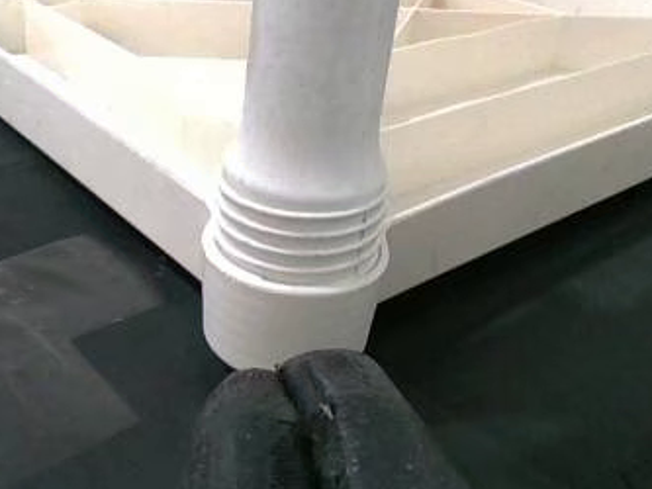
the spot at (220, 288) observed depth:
9.1 inches.
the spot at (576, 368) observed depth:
11.1 inches.
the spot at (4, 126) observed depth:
15.1 inches.
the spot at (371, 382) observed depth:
3.3 inches.
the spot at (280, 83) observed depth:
7.9 inches.
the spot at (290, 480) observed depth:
2.7 inches.
